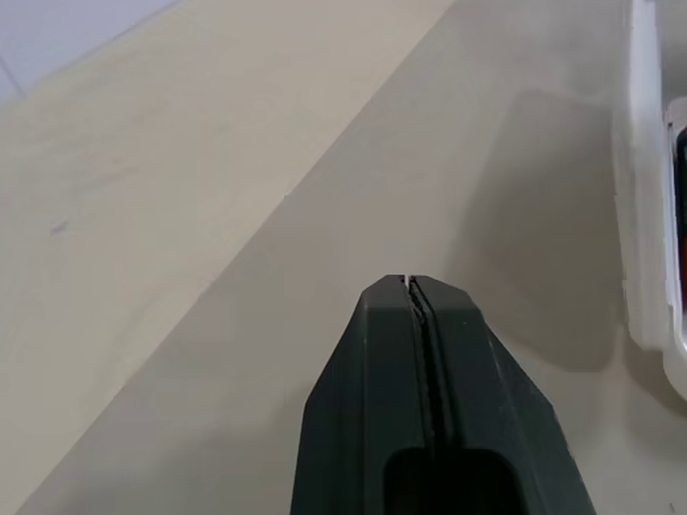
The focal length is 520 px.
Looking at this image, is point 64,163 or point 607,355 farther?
point 64,163

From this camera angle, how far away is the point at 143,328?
23.7 cm

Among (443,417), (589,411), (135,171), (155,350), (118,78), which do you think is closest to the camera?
(443,417)

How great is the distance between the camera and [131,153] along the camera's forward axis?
1.231 ft

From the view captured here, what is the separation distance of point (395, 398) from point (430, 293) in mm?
24

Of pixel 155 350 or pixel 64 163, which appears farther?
pixel 64 163

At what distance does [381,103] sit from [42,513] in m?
0.293

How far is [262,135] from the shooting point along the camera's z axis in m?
0.360

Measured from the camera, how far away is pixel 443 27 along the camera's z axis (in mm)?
442

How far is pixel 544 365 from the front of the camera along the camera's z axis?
0.177 metres

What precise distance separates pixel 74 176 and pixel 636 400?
360 millimetres

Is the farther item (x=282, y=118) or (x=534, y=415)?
(x=282, y=118)

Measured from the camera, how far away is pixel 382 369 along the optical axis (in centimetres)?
6.5

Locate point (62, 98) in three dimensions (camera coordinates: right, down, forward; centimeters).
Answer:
(-25.4, -14.4, 48.1)

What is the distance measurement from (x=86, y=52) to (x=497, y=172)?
0.482m

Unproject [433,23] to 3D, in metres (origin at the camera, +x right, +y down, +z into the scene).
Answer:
(0.079, -0.205, 0.451)

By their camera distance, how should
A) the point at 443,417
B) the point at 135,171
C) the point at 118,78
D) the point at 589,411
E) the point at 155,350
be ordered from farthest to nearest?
the point at 118,78, the point at 135,171, the point at 155,350, the point at 589,411, the point at 443,417

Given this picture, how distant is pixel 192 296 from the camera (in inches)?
9.78

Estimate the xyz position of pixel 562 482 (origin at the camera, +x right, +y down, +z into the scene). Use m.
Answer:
(0.025, 0.025, 0.057)

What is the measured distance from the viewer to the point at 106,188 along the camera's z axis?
13.54 inches

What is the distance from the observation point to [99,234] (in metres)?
0.304

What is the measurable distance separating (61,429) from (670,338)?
0.217 m

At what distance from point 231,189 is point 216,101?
0.137 meters
